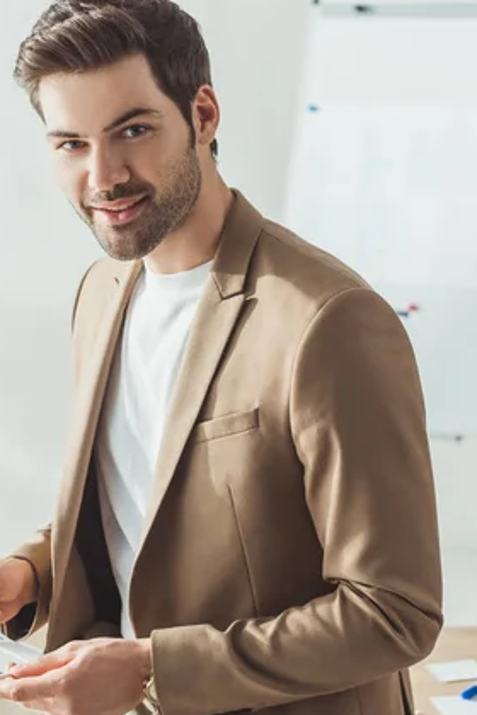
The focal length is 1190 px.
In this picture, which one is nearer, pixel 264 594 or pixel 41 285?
pixel 264 594

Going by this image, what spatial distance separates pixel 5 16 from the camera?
11.0ft

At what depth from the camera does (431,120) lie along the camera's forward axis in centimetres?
314

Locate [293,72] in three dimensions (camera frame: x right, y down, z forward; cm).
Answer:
(16, -80, 334)

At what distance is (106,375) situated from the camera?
156 centimetres

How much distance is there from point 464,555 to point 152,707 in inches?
87.2

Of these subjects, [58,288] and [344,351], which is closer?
[344,351]

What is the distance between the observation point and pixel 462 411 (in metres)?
3.22

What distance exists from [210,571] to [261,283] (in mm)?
334

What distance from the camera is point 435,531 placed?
1.28 metres

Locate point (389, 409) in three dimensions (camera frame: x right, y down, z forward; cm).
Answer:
(16, 5, 125)

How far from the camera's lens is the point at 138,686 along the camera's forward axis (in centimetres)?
125

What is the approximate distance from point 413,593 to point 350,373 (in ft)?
0.78

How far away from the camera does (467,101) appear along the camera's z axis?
314 cm

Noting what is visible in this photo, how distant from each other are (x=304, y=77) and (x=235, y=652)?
2.36 meters

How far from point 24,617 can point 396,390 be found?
2.12 ft

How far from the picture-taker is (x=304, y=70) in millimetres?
3334

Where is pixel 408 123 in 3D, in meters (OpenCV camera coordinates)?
(0.45, -0.62, 3.14)

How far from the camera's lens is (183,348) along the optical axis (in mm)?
1489

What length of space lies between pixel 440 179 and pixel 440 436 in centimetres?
69

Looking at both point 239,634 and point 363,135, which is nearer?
point 239,634
